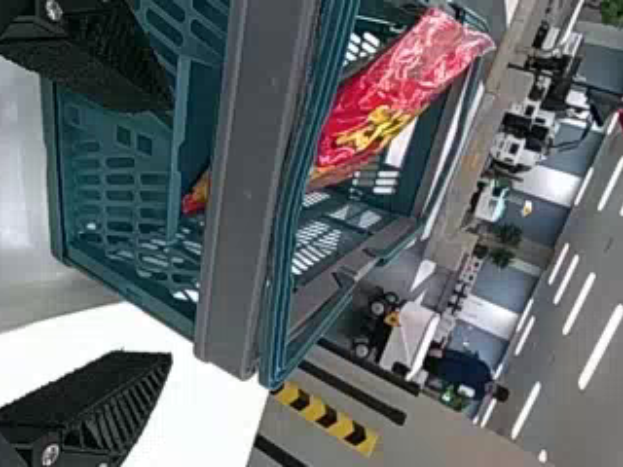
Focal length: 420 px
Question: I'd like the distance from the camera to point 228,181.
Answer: Somewhere near 7.0 inches.

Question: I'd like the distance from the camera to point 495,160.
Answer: Somewhere near 350.0 inches.

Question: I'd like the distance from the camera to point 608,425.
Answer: Somewhere near 168.5 inches.

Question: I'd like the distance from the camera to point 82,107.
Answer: Somewhere near 8.8 inches.

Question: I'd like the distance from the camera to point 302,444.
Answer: Somewhere near 100.9 inches.

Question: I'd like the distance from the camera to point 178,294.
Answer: Somewhere near 9.3 inches.

